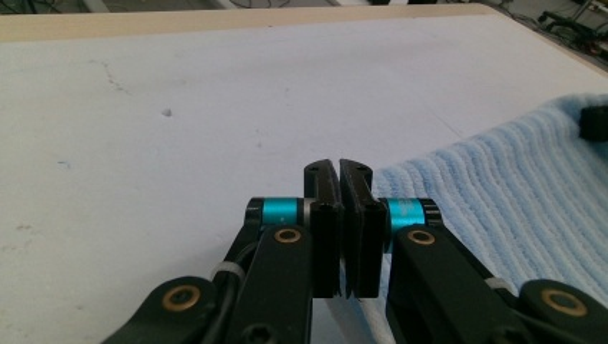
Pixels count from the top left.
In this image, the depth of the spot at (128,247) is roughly 130 millimeters.
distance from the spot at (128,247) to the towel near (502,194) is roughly 200 millimeters
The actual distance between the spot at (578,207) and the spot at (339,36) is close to 235 millimeters.
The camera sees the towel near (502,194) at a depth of 184 millimeters.
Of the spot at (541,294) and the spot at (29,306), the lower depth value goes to the spot at (541,294).
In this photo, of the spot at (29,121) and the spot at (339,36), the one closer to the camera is the spot at (29,121).
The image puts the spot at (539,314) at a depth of 52 millimeters.
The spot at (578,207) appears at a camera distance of 184 millimeters.
